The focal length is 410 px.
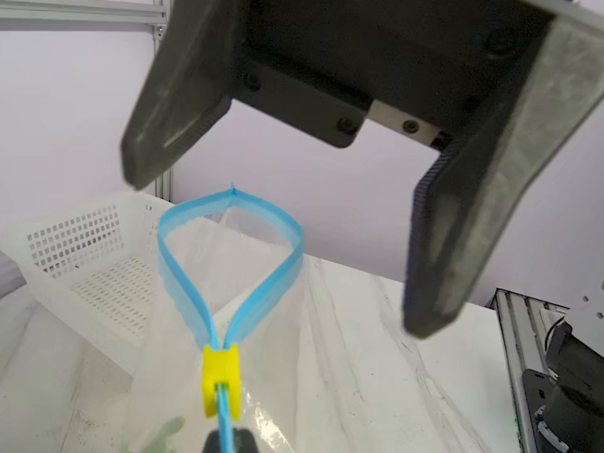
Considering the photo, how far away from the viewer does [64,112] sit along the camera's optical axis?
0.62 metres

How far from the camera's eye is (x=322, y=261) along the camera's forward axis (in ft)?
2.65

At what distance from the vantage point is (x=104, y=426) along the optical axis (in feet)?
1.38

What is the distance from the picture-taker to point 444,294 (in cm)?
9.5

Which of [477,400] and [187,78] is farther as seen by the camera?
[477,400]

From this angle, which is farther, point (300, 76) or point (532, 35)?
point (300, 76)

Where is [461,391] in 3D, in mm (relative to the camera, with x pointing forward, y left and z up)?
(577, -199, -201)

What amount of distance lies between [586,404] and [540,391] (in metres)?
0.11

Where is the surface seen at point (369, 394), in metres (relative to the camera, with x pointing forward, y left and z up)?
(0.542, -0.080, -0.199)

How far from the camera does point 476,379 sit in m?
0.60

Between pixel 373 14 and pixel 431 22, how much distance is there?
17 mm

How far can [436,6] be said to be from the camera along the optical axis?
123mm

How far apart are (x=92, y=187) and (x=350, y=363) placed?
21.58 inches

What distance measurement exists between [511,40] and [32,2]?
619 mm

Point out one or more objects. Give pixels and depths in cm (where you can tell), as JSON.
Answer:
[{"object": "zip-top bag", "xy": [279, 356]}, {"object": "white basket", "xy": [73, 242], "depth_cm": 61.6}]

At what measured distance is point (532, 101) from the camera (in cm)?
10.7

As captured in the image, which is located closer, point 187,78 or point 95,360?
point 187,78

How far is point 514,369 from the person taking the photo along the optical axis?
638mm
